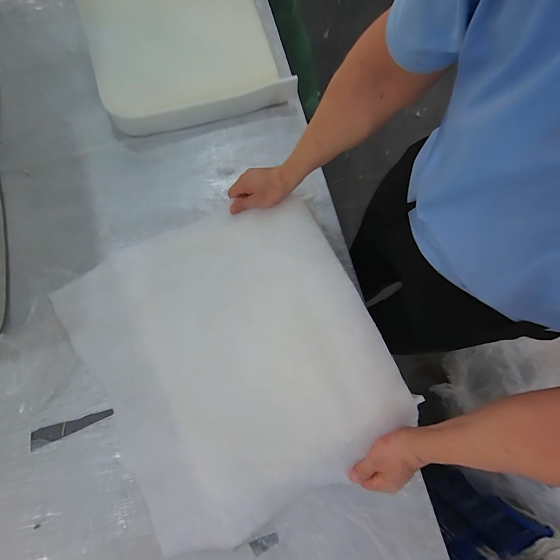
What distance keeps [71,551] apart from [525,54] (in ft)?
2.83

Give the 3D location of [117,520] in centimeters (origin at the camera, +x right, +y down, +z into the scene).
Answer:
(-29.2, 43.1, 49.9)

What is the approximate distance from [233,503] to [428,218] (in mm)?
508

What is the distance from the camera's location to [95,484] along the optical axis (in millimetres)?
507

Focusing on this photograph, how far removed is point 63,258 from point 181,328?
321 mm

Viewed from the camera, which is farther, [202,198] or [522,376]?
[522,376]

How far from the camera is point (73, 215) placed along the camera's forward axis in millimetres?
619

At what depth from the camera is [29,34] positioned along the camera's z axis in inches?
27.16

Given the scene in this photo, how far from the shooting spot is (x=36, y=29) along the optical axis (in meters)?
0.69

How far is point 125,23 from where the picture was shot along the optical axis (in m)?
0.69

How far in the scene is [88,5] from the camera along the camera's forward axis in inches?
25.91

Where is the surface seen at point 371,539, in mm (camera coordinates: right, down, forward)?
(161, 466, 523)

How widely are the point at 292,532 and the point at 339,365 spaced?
0.31 m

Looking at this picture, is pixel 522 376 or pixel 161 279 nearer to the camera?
pixel 161 279

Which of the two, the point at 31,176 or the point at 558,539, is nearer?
the point at 31,176

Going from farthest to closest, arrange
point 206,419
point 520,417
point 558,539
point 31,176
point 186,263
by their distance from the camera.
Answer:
point 558,539, point 31,176, point 186,263, point 206,419, point 520,417

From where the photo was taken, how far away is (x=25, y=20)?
27.60 inches

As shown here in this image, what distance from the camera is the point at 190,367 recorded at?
1.678 ft

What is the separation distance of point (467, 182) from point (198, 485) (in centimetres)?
55.8

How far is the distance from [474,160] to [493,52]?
7.9 cm

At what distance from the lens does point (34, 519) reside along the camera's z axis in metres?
0.49

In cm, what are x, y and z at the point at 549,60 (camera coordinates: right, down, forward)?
(16.7, -13.6, 18.9)

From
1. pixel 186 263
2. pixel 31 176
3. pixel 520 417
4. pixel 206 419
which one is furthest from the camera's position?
pixel 31 176
